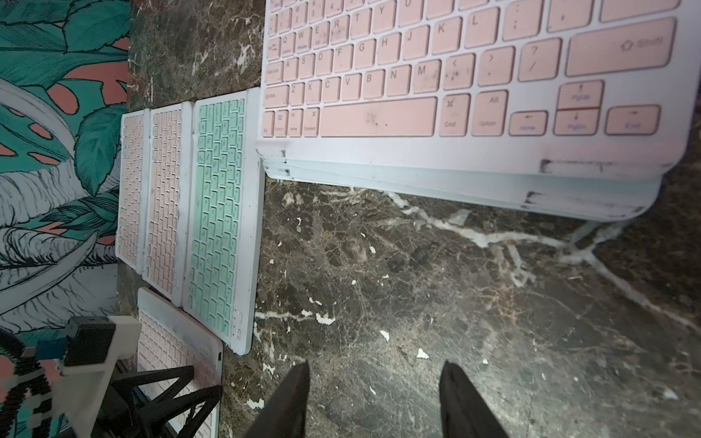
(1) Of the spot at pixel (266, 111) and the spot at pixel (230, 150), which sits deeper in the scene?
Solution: spot at pixel (230, 150)
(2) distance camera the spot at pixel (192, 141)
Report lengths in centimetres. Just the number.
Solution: 36.9
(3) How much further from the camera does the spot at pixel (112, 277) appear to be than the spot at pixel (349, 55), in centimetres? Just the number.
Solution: 44.7
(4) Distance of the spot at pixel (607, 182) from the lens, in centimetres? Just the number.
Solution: 10.0
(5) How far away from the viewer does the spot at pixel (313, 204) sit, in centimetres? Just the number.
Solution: 24.2
